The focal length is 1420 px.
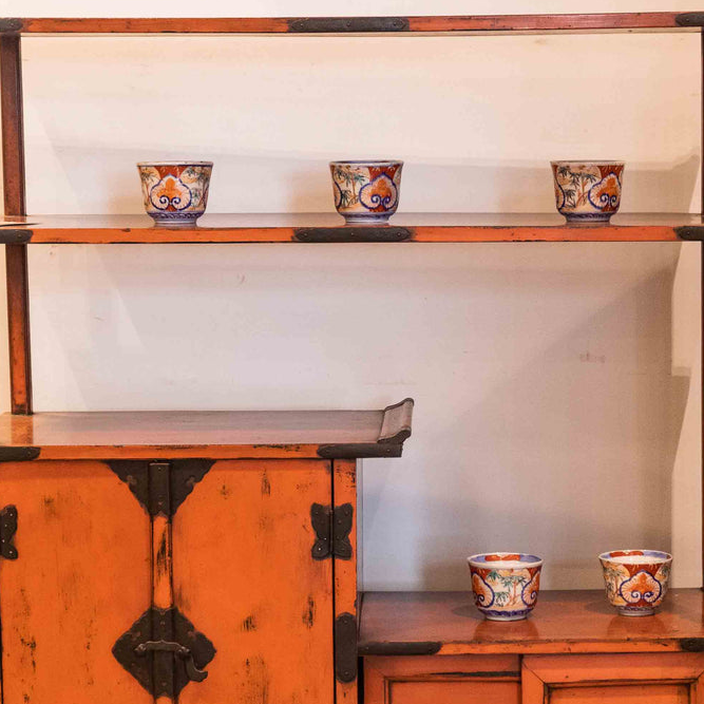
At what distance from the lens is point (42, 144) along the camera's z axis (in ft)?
9.07

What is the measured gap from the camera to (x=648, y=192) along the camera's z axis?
2.73 m

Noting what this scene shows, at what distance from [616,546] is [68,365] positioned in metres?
1.14

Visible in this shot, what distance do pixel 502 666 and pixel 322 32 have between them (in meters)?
1.07

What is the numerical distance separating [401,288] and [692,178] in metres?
0.60

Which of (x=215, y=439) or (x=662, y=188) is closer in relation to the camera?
(x=215, y=439)

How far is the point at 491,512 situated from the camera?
9.15ft

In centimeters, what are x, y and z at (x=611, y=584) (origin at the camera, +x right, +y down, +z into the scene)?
(45, 40, 244)

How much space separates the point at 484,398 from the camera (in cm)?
277

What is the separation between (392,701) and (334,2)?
1.30 metres

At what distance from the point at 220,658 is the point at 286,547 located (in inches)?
8.5

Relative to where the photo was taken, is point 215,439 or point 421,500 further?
point 421,500

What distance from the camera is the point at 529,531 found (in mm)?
2790

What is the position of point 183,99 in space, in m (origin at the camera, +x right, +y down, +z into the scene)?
(-0.32, -0.48, 2.74)

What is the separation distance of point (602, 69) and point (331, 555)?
109 centimetres

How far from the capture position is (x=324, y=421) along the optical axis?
2533 millimetres

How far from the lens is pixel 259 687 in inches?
91.2

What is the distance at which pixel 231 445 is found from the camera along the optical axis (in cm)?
226

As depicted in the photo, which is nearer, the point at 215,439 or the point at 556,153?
the point at 215,439

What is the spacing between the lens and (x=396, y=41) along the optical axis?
2706 mm

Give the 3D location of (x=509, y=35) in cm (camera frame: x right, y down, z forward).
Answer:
(30, -60, 270)
